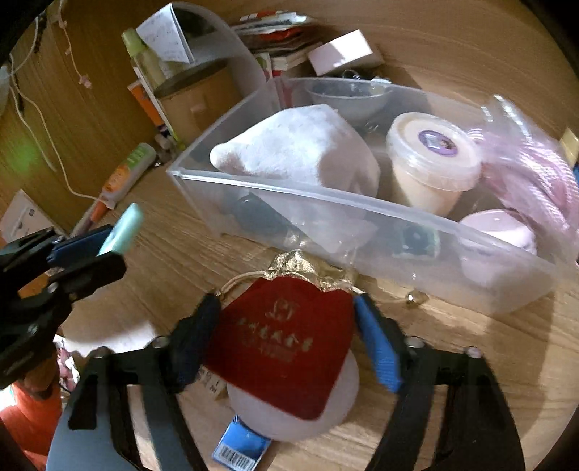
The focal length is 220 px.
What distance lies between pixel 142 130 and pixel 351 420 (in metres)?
0.461

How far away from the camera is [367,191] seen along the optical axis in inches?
5.23

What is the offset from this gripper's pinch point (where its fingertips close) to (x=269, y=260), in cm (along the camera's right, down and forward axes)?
(-1.4, -2.3, 3.7)

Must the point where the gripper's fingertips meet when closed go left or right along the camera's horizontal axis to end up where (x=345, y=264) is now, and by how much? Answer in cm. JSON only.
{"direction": "right", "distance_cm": 3.8}

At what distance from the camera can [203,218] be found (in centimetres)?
16.7

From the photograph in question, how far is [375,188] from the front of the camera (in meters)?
0.141

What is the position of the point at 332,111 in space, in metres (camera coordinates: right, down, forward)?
(0.029, -0.082, 0.121)

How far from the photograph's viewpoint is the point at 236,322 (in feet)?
0.361

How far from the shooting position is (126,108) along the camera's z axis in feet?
0.820

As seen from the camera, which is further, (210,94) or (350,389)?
(210,94)

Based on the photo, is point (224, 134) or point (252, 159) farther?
point (224, 134)

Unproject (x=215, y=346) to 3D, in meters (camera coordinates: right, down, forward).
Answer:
(-0.035, 0.053, 0.100)

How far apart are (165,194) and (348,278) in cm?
23.2

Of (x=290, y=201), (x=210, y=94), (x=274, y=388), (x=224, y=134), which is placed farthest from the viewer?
(x=210, y=94)

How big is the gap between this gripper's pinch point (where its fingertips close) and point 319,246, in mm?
40

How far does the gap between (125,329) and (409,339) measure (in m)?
0.215

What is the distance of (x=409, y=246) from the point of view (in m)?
0.093

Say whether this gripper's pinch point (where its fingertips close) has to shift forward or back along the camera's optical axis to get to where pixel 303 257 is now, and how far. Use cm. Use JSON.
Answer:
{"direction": "forward", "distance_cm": 2.1}

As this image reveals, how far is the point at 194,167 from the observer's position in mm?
139

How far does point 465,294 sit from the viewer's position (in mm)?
103

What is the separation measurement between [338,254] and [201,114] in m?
0.163

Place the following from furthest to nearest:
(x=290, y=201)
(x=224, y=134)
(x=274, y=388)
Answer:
(x=224, y=134) → (x=290, y=201) → (x=274, y=388)

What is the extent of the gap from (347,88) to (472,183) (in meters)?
0.147

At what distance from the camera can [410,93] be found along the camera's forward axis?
0.144 meters

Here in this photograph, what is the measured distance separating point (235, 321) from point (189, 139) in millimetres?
213

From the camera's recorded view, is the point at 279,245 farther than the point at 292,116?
Yes

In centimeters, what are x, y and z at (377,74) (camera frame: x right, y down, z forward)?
(10.9, -19.8, 19.5)
